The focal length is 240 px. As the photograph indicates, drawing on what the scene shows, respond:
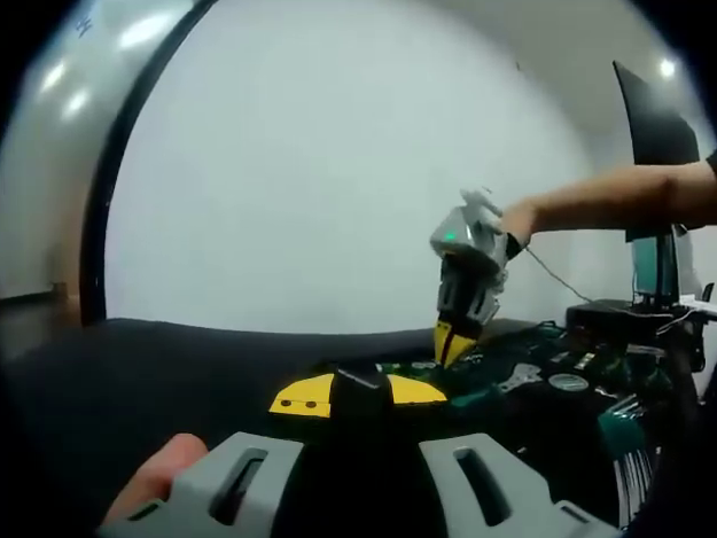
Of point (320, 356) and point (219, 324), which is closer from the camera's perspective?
point (320, 356)

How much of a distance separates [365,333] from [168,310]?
463 mm

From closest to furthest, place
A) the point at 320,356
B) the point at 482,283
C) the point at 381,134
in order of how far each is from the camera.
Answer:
the point at 482,283 → the point at 320,356 → the point at 381,134

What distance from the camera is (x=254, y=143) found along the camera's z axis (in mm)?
454

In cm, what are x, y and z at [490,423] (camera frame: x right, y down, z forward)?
(10.2, 12.0, 13.9)

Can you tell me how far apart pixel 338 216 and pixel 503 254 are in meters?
0.377

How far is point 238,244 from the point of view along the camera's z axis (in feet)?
1.503

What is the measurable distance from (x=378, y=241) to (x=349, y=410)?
0.506 metres

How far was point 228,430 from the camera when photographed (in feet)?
0.415

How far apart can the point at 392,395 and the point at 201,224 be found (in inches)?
19.88

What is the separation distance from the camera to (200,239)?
42.7 cm

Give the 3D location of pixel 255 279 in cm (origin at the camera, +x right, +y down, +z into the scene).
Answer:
(-21.5, 2.1, 47.4)

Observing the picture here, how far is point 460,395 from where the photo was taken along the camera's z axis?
0.193 m

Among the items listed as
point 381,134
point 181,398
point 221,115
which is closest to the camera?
point 181,398

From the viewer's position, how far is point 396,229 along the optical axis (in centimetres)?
58.2

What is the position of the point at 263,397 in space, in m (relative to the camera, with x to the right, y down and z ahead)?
(-0.088, 0.118, 0.189)

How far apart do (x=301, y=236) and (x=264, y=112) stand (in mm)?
318

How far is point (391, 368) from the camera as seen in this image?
0.881 ft

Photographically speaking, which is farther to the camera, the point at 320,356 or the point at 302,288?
the point at 302,288

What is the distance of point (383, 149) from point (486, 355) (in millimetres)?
515

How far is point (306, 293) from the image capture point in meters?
0.514

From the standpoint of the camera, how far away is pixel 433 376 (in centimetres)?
24.2
